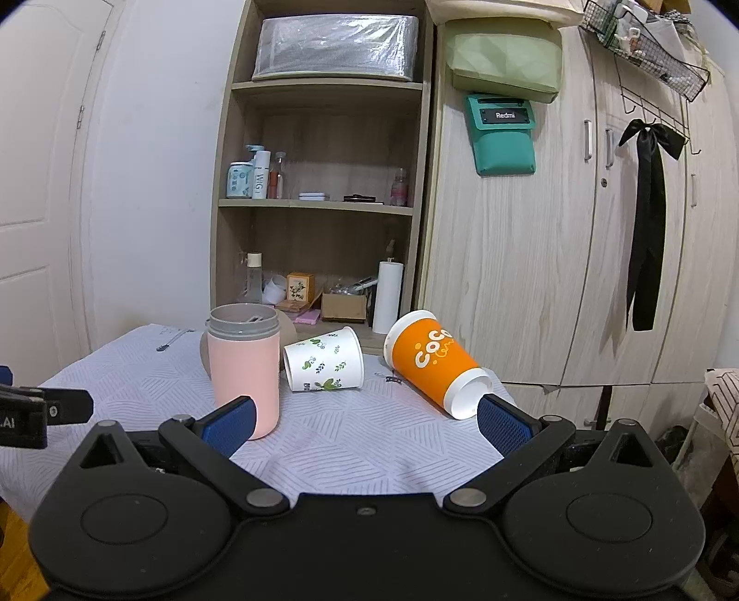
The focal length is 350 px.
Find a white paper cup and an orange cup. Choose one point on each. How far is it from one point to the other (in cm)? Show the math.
White paper cup: pixel (324, 366), depth ≈ 36.7 cm
Orange cup: pixel (432, 363), depth ≈ 37.1 cm
Difference across the image ≈ 11.8 cm
Depth difference = 37.1 − 36.7 = 0.4 cm
Straight-line distance = √(difference across the image² + depth difference²) = √(11.8² + 0.4²) = 11.8 cm
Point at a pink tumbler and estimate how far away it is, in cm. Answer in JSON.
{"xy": [244, 370], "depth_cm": 25.7}
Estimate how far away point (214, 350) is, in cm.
25.5
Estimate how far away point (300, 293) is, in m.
0.955
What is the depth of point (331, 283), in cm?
104.1
